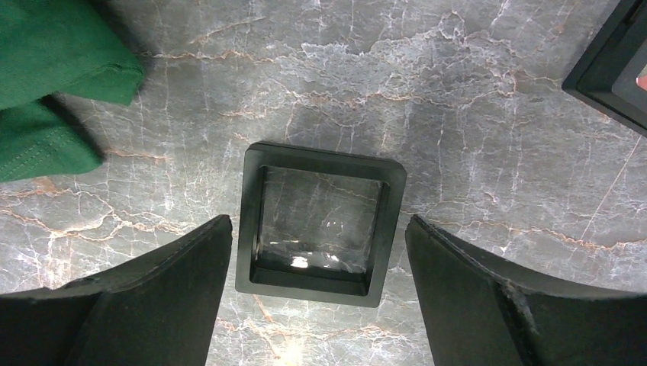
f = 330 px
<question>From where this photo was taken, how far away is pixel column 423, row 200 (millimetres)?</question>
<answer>162 millimetres</answer>
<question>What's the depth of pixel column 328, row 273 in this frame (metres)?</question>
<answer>0.171 metres</answer>
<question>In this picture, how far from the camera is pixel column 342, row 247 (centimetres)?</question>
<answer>17.1 centimetres</answer>
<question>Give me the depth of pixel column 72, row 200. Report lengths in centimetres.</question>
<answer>17.1 centimetres</answer>
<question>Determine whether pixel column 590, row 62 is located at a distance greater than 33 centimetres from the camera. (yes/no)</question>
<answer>No</answer>
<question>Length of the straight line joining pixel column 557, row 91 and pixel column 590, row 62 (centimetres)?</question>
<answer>1.5 centimetres</answer>
